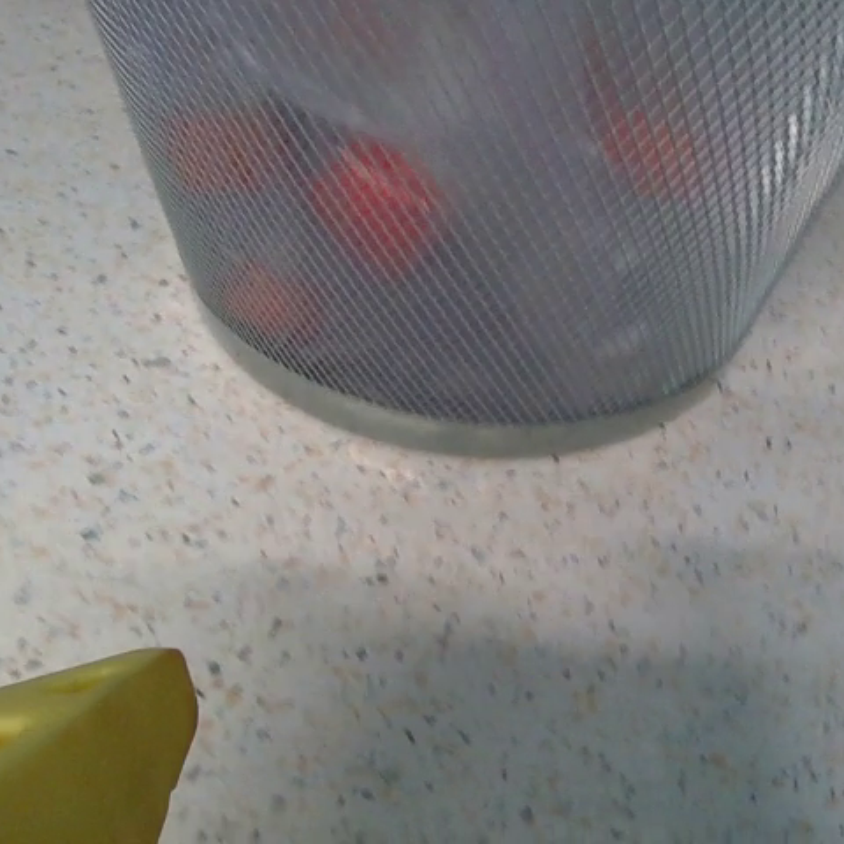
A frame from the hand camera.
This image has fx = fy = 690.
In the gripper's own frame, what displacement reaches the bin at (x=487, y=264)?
Left by 9 mm / up by 39 mm / forward by 76 mm.

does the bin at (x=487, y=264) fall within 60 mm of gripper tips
No.

